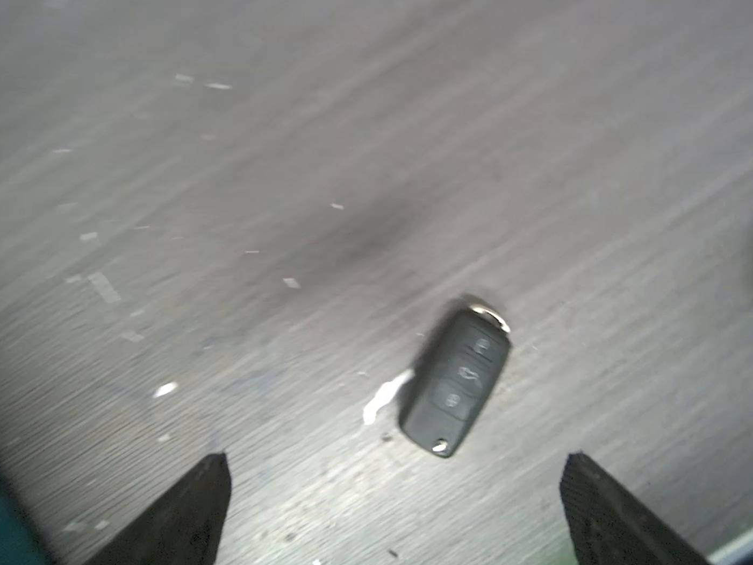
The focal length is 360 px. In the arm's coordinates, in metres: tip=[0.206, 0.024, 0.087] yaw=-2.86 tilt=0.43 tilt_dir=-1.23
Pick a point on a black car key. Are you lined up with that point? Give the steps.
Black car key: at (456, 377)
Where the gripper would land: (413, 368)
Offset right in the picture ≈ 0.020 m
Offset up in the picture ≈ 0.000 m
Picture right, in the arm's axes = (cos(yaw), sin(yaw)) = (cos(-2.86), sin(-2.86)) = (-0.961, -0.278)
Picture up, in the arm's axes = (-sin(yaw), cos(yaw)) = (0.278, -0.961)
Move = offset right × picture right + offset up × picture up = 0.020 × (-0.961, -0.278) + 0.000 × (0.278, -0.961) = (-0.019, -0.006) m
Target = tip + move = (0.206, 0.024) + (-0.019, -0.006) = (0.187, 0.018) m
Length of the move = √((-0.019)² + (-0.006)²) = 0.01992 m
Lined up (within 0.02 m)? 0.01992 < 0.02, so yes
